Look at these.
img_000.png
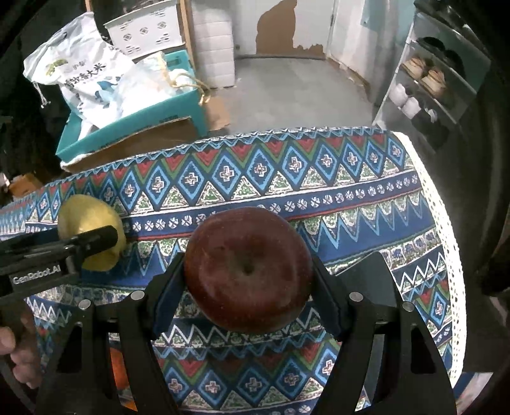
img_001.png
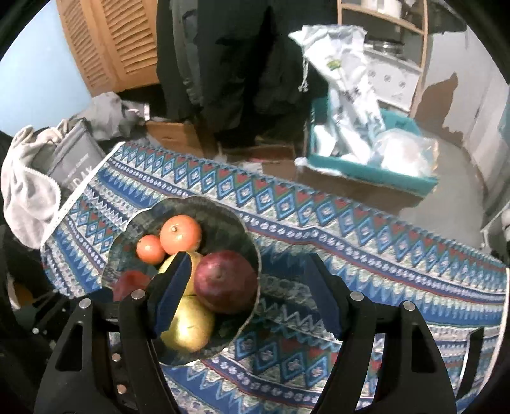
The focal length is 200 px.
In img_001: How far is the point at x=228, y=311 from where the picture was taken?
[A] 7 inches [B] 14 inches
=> [A] 7 inches
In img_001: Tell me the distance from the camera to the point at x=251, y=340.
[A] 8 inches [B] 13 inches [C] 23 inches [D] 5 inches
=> [A] 8 inches
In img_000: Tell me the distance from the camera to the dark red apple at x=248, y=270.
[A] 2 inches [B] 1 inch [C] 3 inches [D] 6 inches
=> [C] 3 inches
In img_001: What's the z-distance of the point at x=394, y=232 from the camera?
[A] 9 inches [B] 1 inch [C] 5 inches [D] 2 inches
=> [A] 9 inches
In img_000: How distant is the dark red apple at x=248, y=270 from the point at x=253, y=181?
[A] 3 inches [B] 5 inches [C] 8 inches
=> [B] 5 inches
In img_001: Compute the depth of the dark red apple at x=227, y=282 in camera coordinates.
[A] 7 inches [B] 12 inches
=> [A] 7 inches
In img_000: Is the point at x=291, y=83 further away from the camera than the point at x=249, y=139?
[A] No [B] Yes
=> [B] Yes
